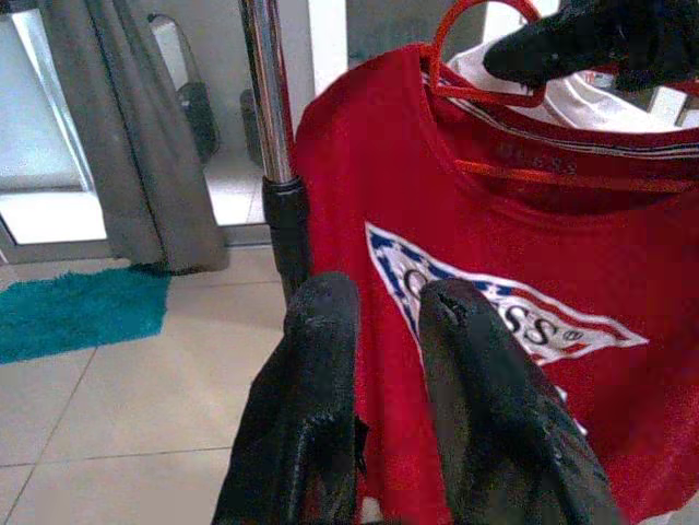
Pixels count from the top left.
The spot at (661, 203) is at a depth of 27.8 cm.
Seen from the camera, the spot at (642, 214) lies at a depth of 28.2 cm.
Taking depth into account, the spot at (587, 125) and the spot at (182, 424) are 93.7 cm apart.
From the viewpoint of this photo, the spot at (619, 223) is 28.9 cm away.
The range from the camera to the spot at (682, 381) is 30.7 cm.
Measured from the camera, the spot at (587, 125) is 29.4 cm away.
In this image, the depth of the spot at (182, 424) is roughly 93.8 cm.
